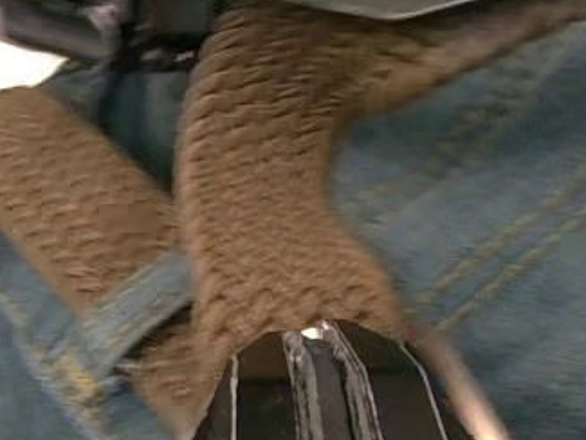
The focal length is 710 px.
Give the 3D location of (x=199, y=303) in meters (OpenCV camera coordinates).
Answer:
(-0.014, 0.013, 0.104)

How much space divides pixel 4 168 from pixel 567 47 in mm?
106

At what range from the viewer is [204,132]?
0.12 meters

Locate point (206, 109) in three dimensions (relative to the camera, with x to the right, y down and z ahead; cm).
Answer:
(-1.4, -1.8, 11.7)

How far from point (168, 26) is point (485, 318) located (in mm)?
70

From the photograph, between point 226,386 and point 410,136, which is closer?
point 226,386

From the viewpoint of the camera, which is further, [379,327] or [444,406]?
[379,327]

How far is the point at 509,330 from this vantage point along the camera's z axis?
9.7 cm

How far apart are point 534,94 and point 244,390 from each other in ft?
0.21

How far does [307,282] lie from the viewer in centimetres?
10.1

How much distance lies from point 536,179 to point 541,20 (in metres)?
0.02

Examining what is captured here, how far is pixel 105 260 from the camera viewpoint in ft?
0.41

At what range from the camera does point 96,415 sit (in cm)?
11.8

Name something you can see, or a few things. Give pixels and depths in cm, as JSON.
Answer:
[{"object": "silver buckle", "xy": [484, 419], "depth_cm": 8.9}]

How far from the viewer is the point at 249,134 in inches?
4.61

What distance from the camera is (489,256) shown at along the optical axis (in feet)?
0.34

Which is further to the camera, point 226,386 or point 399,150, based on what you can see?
point 399,150

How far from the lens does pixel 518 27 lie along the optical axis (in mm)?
108
